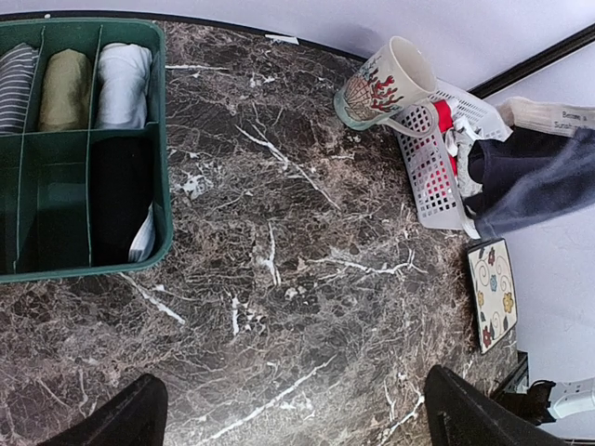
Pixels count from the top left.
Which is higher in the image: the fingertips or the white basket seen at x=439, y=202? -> the white basket seen at x=439, y=202
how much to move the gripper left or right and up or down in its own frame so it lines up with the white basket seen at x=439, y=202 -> 21.8 cm right, then 6.1 cm down
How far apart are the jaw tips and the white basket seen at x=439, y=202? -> 42.0 cm
